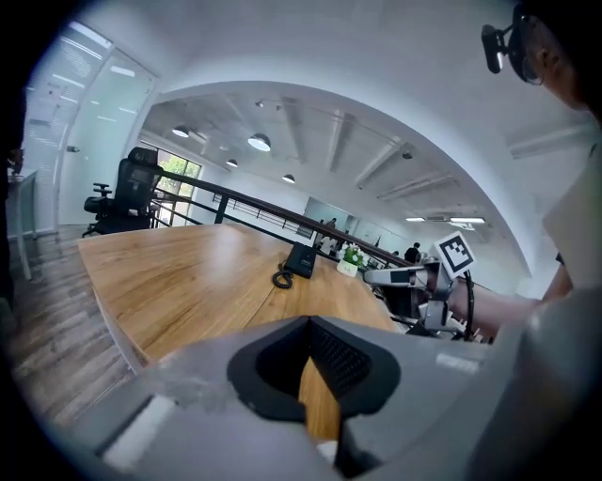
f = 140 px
> Is the spot at (400, 160) nearer to the camera than the spot at (335, 298), or the other way round?
the spot at (335, 298)
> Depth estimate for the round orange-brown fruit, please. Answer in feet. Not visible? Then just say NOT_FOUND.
NOT_FOUND
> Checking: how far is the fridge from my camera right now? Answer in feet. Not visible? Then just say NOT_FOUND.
NOT_FOUND
> I'd like the distance from the camera to the telephone. Answer in feet. Not visible? Then just say NOT_FOUND.
2.0 ft
> Where along the depth axis is the spot at (208, 131), counting from the camera? Answer in feet.
11.2 ft
